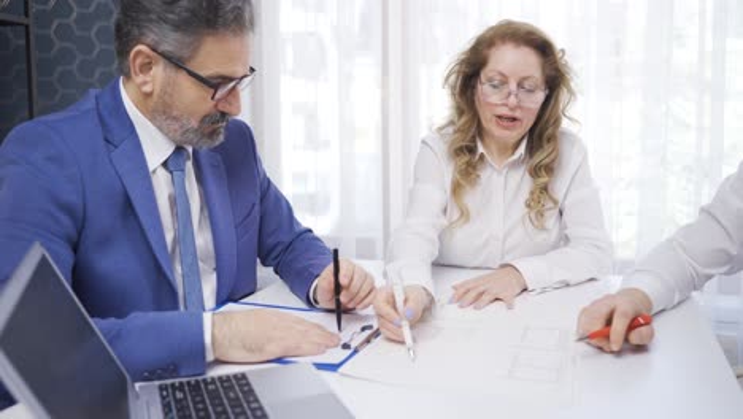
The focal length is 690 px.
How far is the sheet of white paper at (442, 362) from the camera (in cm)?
102.3
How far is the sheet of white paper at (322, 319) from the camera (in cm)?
119.4
